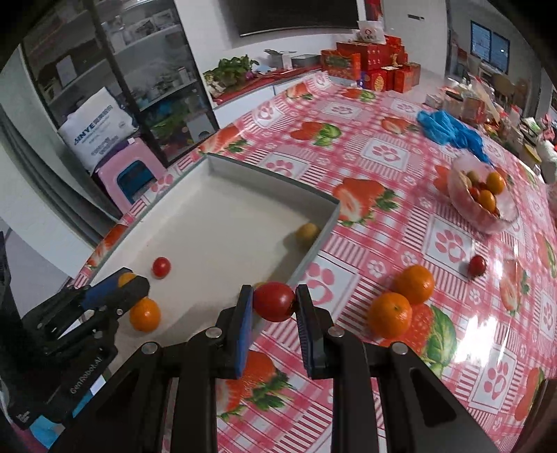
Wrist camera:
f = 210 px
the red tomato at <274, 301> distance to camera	11.0 centimeters
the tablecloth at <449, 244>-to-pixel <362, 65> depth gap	118.2 centimeters
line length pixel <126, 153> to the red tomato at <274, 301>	105.8 centimeters
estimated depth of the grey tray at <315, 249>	18.4 centimeters
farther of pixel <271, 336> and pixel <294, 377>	pixel <271, 336>
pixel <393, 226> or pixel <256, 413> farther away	pixel <393, 226>
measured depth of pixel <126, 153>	78.1 centimeters
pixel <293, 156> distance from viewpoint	31.3 centimeters
